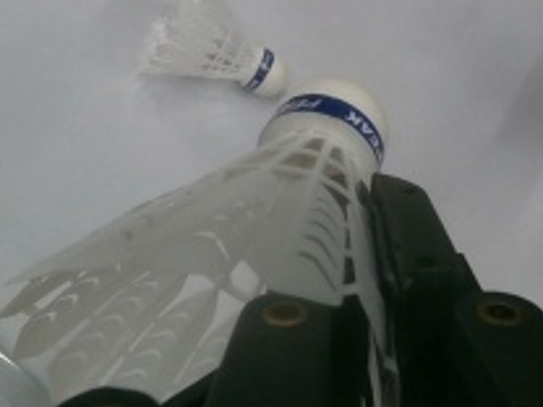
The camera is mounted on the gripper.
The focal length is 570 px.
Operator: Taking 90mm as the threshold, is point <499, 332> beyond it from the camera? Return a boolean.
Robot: False
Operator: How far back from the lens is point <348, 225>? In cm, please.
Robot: About 9.9cm.
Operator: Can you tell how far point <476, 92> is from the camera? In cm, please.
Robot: About 39.6cm.
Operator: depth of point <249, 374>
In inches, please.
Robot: About 2.5in.
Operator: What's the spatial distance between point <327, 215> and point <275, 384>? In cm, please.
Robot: About 4.4cm.
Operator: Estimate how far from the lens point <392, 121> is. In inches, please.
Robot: About 14.4in.
